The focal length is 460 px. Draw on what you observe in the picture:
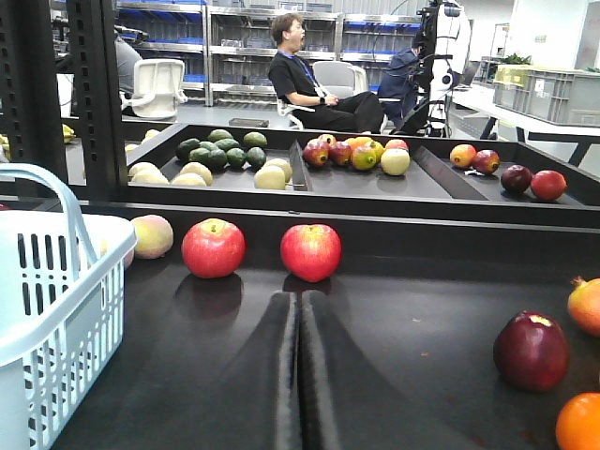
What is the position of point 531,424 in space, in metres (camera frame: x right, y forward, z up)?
(0.240, 0.480, -0.220)

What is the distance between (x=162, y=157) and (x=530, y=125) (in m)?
1.61

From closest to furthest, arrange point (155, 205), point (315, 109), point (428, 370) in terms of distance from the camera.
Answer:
1. point (428, 370)
2. point (155, 205)
3. point (315, 109)

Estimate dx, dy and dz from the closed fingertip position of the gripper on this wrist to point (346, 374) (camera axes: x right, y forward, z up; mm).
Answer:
(8, -41, 2)

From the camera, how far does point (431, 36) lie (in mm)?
2256

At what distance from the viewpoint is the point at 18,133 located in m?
0.83

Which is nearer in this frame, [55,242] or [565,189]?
[55,242]

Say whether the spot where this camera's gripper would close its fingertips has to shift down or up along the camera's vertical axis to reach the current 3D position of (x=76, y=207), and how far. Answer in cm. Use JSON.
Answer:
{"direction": "up", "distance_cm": 3.3}

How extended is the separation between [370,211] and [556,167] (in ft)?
2.33

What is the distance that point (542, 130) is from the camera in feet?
6.36

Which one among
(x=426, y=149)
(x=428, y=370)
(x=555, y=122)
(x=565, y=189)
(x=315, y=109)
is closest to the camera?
(x=428, y=370)

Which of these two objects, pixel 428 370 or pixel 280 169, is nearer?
pixel 428 370

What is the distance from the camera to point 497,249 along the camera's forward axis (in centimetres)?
84.1

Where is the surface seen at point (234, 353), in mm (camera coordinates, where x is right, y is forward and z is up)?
(-77, 566, -175)

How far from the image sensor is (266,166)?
112.1cm

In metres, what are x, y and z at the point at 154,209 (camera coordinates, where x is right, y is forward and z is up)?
(-0.256, 0.830, 0.002)

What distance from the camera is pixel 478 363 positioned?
57.1cm

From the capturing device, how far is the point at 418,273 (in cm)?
79.3

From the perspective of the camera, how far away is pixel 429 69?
89.75 inches

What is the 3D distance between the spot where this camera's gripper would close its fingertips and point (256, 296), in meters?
0.59

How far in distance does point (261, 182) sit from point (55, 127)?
1.398 ft

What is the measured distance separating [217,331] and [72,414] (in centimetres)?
19.2

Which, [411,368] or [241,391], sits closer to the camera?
[241,391]

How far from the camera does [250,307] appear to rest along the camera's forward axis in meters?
0.67

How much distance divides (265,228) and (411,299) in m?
0.28

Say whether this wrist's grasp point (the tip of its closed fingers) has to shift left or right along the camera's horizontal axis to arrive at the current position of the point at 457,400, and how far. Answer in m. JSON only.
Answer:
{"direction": "right", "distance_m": 0.173}

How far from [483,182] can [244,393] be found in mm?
1384
